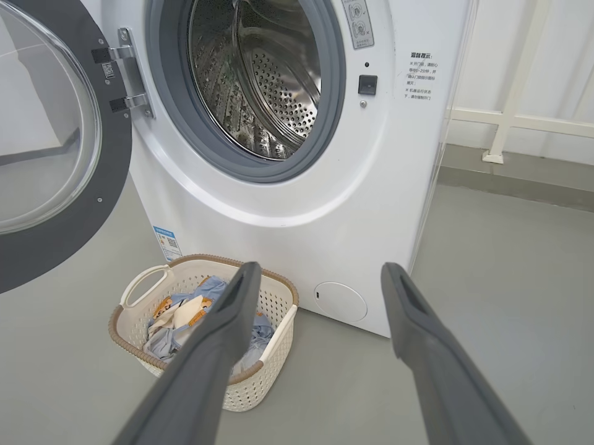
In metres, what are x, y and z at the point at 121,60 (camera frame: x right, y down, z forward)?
(-0.271, -0.250, 0.473)

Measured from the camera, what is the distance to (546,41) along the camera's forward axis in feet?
2.734

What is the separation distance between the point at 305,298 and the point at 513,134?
0.992 meters

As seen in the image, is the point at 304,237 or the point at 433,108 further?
the point at 304,237

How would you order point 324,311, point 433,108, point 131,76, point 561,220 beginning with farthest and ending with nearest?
point 561,220 > point 324,311 > point 131,76 > point 433,108

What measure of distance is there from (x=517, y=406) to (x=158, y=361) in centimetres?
54.7

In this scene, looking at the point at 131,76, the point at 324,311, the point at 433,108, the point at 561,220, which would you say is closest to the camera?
the point at 433,108

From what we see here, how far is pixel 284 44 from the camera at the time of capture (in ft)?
2.242

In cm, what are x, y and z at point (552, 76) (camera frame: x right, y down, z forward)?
(77.1, -44.4, 86.9)

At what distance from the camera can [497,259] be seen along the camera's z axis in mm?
739

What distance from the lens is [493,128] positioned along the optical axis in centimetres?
102.7

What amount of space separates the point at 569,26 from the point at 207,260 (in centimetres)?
114.6

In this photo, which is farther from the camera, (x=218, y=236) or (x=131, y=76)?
(x=218, y=236)

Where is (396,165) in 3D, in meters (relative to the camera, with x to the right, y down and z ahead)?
(0.121, -0.069, 0.372)

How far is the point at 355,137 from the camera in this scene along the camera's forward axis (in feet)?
1.305

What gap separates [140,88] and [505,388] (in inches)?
30.64

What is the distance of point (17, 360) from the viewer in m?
0.587

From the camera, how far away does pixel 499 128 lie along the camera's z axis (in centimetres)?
98.0

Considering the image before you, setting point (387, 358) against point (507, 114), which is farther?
point (507, 114)

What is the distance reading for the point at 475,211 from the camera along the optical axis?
36.15 inches

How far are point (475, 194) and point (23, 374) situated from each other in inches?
49.03

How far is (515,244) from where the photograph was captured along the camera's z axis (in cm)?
78.3

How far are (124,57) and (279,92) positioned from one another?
35.5 cm
